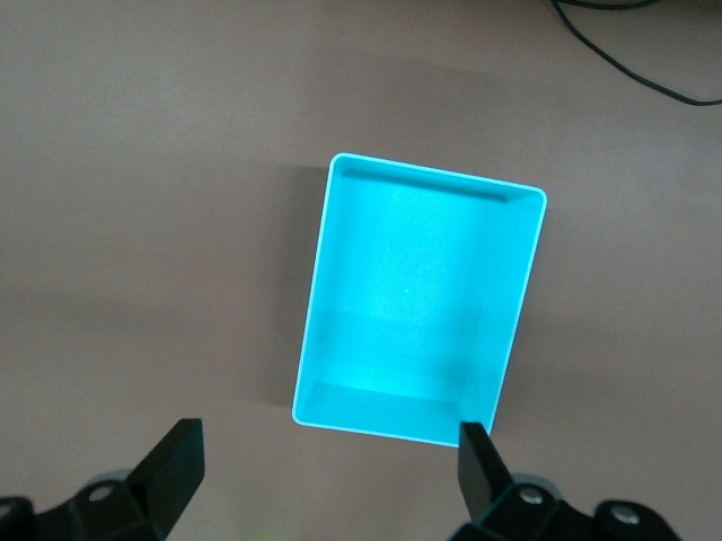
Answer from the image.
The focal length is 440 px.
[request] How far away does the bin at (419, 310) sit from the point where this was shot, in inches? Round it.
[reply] around 23 inches
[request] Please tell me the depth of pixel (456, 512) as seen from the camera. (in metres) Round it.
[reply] around 0.65 metres
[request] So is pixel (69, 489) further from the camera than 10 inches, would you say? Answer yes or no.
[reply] yes
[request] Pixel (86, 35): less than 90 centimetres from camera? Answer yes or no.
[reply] yes
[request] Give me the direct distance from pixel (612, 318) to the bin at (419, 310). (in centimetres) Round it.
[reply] around 27 centimetres
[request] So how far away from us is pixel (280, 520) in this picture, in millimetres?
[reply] around 649 millimetres
